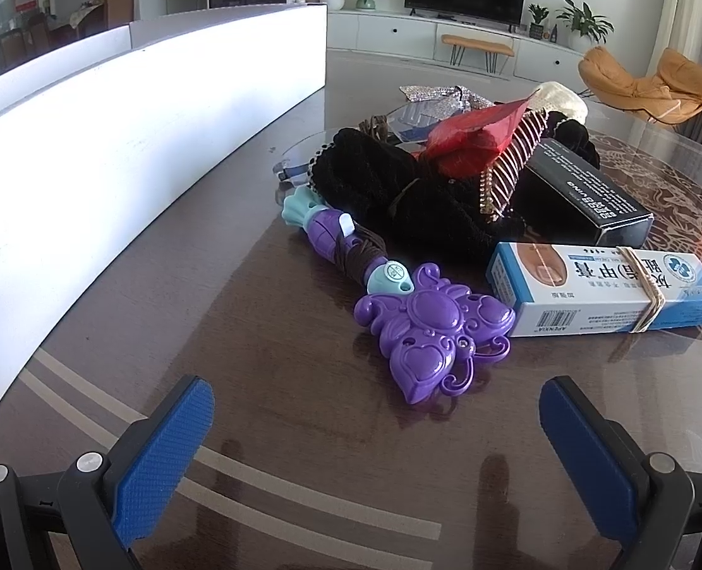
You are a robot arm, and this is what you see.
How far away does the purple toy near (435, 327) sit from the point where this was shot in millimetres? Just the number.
146

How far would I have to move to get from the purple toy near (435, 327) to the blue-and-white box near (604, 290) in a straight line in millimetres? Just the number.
87

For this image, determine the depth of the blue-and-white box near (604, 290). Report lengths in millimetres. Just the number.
154

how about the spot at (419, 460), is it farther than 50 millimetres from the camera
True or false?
True

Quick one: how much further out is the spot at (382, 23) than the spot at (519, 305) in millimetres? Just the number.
2277

